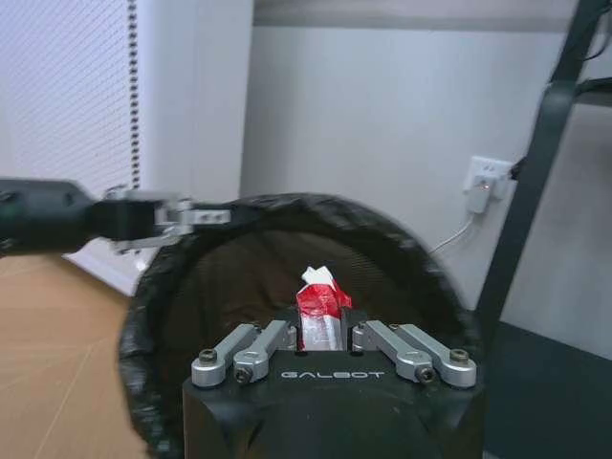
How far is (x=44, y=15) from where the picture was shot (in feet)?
2.476

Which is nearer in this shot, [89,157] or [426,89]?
[89,157]

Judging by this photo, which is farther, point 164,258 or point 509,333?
point 509,333

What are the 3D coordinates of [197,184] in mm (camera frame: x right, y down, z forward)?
(-226, -107, 821)

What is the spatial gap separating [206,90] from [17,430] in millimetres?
666

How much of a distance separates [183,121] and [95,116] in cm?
17.6

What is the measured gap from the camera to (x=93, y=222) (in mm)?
282

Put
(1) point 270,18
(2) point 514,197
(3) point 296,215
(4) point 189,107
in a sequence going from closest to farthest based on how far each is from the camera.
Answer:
(3) point 296,215
(2) point 514,197
(4) point 189,107
(1) point 270,18

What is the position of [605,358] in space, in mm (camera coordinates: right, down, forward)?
(633, 260, 768)

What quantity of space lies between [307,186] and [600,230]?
704 mm

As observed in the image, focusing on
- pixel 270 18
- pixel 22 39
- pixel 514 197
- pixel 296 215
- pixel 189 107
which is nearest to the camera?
pixel 296 215

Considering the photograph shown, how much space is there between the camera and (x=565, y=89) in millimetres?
546

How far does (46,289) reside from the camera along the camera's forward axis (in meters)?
0.901

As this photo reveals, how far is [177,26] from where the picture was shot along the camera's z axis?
0.666 metres

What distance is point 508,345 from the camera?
0.764 meters

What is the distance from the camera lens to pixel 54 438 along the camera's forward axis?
55.2cm

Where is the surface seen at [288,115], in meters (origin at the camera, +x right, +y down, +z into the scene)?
(-0.036, -0.348, 1.105)

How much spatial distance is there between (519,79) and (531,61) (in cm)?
3.7

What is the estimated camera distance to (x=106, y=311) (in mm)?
854

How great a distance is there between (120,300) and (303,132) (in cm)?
66.4

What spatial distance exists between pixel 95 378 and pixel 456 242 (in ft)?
2.720

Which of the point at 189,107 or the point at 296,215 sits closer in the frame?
the point at 296,215

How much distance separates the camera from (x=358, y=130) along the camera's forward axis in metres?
0.996
